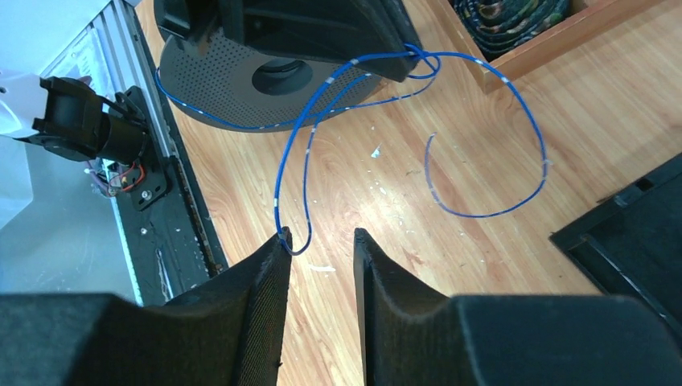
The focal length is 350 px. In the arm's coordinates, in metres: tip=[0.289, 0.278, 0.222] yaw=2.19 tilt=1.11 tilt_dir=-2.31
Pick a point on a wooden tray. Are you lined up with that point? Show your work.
Wooden tray: pixel (600, 15)
Spot straight below the gripper: (413, 251)
Error right in the picture: about 0.164 m
Error up in the picture: about 0.183 m
Picture right, in the arm's axes = (cos(yaw), sin(yaw)) = (cos(2.19), sin(2.19)) = (-0.580, 0.814)
Picture up, in the arm's axes = (-sin(yaw), cos(yaw)) = (-0.814, -0.580)
Move = error right * picture right + error up * picture up = 0.164 * (-0.580, 0.814) + 0.183 * (-0.814, -0.580) = (-0.244, 0.027) m
New position = tip + move = (0.289, 0.278) + (-0.244, 0.027) = (0.045, 0.305) m
Distance to move = sqrt((-0.244)^2 + 0.027^2) = 0.245 m
Lined up (within 0.02 m)? 0.245 >= 0.02, so no
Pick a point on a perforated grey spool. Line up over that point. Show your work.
Perforated grey spool: pixel (209, 80)
Spot straight below the gripper: (413, 251)
Error right in the picture: about -0.137 m
Error up in the picture: about 0.137 m
Picture right, in the arm's axes = (cos(yaw), sin(yaw)) = (cos(2.19), sin(2.19)) = (-0.580, 0.814)
Picture up, in the arm's axes = (-sin(yaw), cos(yaw)) = (-0.814, -0.580)
Move = error right * picture right + error up * picture up = -0.137 * (-0.580, 0.814) + 0.137 * (-0.814, -0.580) = (-0.032, -0.191) m
New position = tip + move = (0.289, 0.278) + (-0.032, -0.191) = (0.257, 0.087) m
Distance to move = sqrt((-0.032)^2 + (-0.191)^2) = 0.194 m
Already lined up (within 0.02 m)? 0.194 >= 0.02, so no
